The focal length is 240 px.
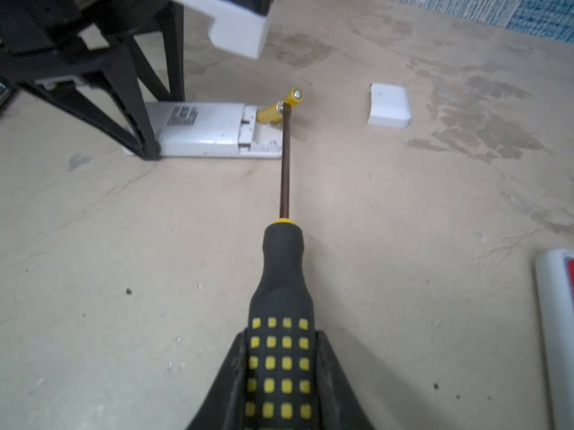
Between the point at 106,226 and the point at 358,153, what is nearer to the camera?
the point at 106,226

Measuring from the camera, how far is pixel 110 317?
122 mm

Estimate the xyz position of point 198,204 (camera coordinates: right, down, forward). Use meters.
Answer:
(-0.061, -0.007, 0.164)

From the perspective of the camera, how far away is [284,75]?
268mm

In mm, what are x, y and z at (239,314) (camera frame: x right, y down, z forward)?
(-25, 49, 126)

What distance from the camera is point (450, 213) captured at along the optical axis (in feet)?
0.555

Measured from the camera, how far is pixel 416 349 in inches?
4.75

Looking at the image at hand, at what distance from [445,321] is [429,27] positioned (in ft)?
1.346

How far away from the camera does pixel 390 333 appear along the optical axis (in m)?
0.124

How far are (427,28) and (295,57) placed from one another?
218 mm

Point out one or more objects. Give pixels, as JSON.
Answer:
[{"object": "screwdriver", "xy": [283, 297]}]

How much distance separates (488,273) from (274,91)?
225 millimetres

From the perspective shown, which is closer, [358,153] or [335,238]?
[335,238]

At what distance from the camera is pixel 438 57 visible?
304 mm

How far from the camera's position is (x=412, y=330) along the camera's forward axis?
126 millimetres

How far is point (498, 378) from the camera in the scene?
116mm

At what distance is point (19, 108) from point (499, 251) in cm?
40.4
